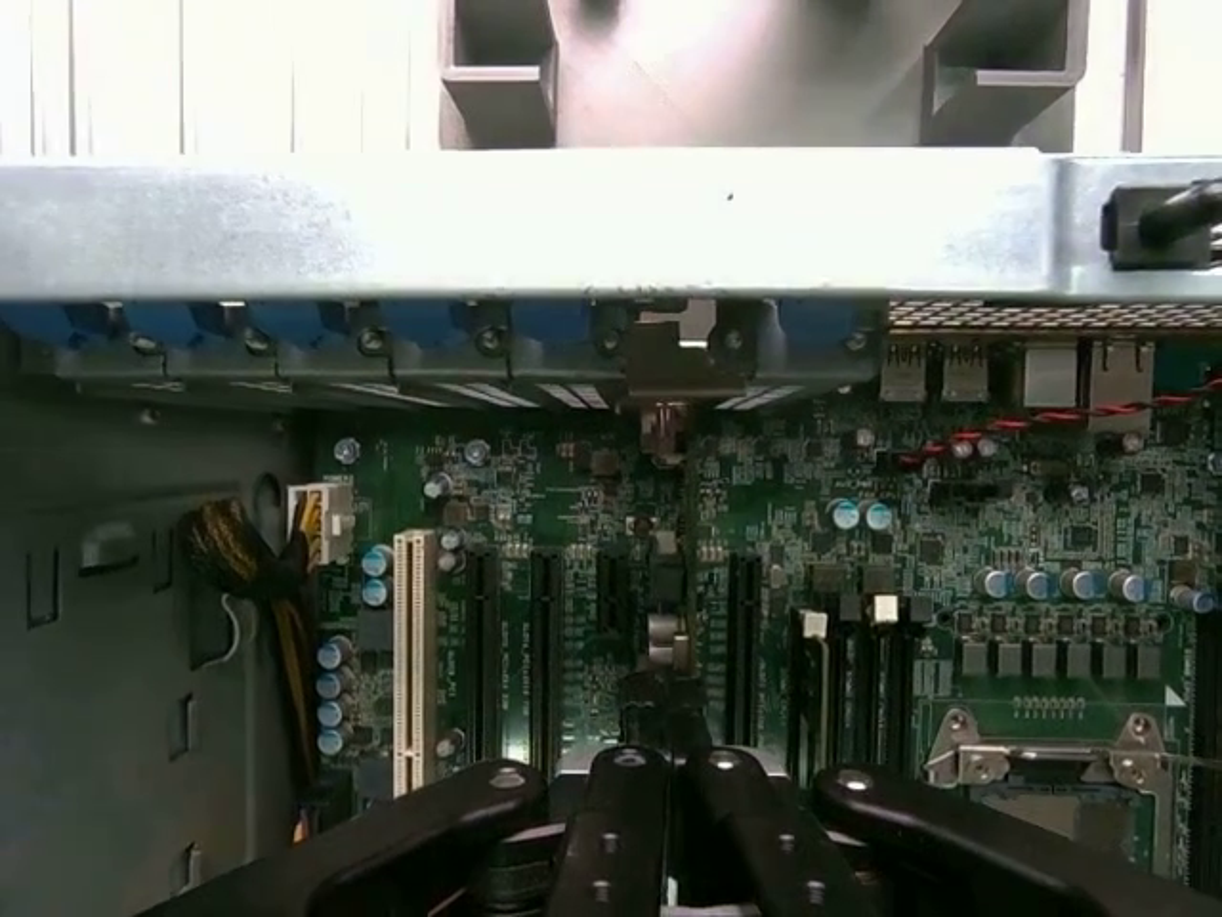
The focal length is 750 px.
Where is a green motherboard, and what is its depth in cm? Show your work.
Pixel: (965, 621)
Endpoints: (322, 616), (1196, 641)
Size in the image = sqrt((1196 - 322)**2 + (641 - 616)**2) = 874 px
Actual size ~ 27.0 cm
Depth = focal length * actual size / size in the image = 750 * 27.0 / 874 = 23.2 cm
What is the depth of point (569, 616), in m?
0.233
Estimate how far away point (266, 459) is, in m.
0.218
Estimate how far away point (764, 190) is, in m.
0.083
